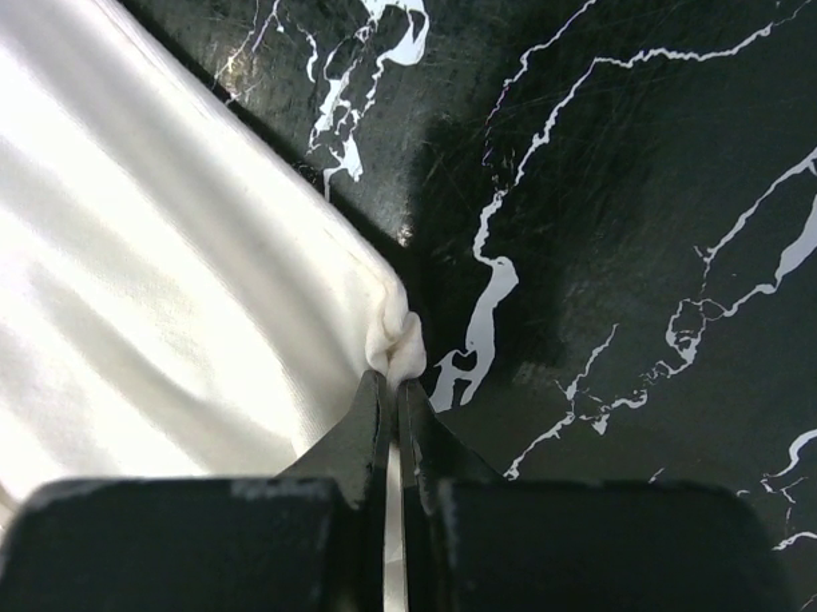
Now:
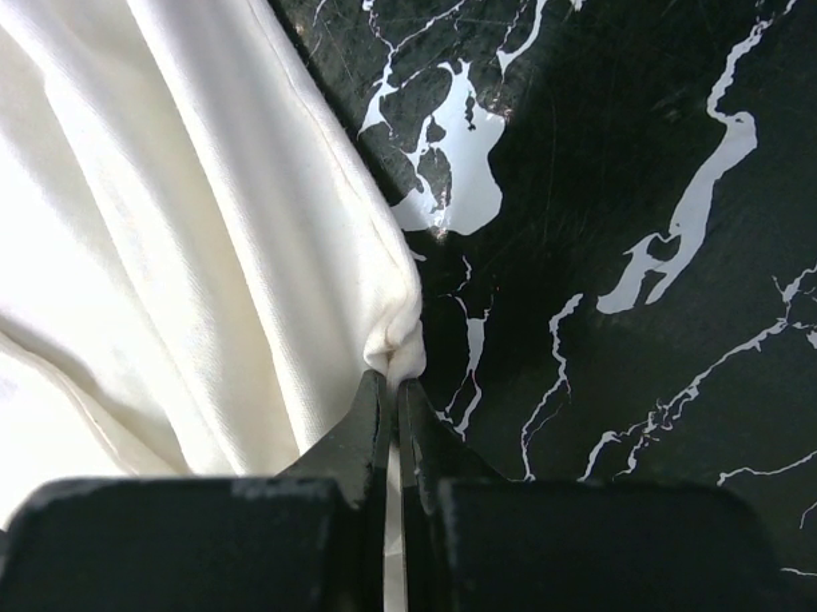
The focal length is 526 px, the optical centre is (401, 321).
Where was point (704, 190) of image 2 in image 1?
[486, 316]
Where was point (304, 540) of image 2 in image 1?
on the gripper
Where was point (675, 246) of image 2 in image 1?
[474, 359]
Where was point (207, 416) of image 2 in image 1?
hidden
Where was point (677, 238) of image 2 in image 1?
[473, 353]
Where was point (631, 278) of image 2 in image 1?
[444, 385]
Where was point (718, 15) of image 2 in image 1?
[466, 186]
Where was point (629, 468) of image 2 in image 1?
hidden
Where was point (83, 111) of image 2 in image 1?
out of view
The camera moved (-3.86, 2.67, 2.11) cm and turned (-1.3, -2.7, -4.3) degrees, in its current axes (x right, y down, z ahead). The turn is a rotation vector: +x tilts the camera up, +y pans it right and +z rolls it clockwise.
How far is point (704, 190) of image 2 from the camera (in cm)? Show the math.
Same point in image 1: (486, 316)
Lens distortion: small
Without the rotation = (486, 316) rotated by (1.3, 2.7, 4.3) degrees = (512, 311)
Shift in x = 512 - 704 = -192 px
Pixels from centre = 512 - 401 = 111 px
Depth = (focal length × move right - pixels from centre × move ahead) / shift = (526 × (-3.86) - 111 × 2.11) / (-192) = (-2030.36 - 234.21) / (-192) = -2264.57 / (-192) = 11.8 cm
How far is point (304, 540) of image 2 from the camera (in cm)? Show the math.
Same point in image 1: it moves with the camera, so can't triangulate
Depth by eye ≈ 3.4 cm
